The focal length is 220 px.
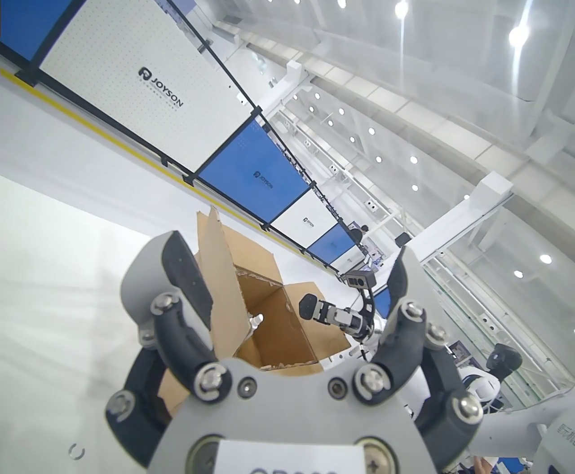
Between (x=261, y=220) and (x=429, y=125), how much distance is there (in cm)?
713.6

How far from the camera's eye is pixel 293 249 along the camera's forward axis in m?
4.435

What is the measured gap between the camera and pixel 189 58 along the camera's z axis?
5.711 feet

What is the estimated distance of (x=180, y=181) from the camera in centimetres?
238.5

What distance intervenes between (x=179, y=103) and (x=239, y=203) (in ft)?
4.755

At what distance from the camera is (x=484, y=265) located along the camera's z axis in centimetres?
821.4

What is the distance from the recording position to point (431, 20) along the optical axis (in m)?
5.494

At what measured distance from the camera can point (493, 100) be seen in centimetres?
589.7

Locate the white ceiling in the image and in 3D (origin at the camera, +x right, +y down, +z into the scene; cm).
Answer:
(448, 89), at (505.6, -482.2, 655.9)

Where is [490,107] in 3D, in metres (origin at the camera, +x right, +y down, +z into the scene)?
(6.093, -4.028, 6.055)

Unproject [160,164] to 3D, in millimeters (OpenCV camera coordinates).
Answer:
(-1430, -791, 2263)

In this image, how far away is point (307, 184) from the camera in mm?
3467

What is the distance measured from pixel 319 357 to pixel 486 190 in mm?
8185

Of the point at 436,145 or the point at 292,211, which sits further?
the point at 436,145

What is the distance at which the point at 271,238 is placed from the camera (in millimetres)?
3754

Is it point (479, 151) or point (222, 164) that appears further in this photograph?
point (479, 151)

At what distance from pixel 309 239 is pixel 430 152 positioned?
6388 millimetres

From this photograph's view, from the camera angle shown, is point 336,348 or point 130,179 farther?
point 130,179
